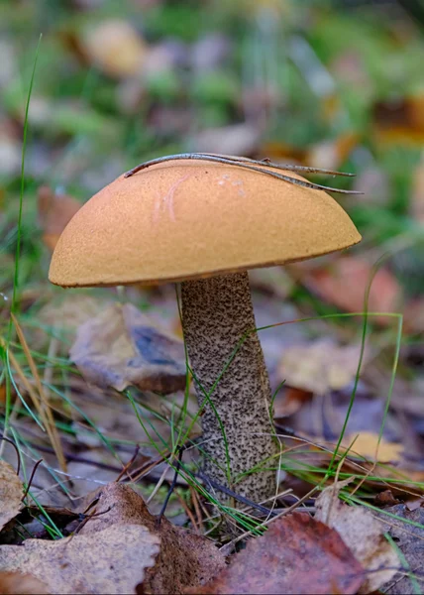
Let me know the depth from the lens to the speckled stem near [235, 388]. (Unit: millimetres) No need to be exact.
272 mm

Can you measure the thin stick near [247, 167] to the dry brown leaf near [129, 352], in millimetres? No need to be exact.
105 mm

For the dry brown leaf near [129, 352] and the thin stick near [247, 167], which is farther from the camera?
the dry brown leaf

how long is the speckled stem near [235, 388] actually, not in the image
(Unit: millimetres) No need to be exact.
75 mm

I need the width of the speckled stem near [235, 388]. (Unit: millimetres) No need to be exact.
23 mm

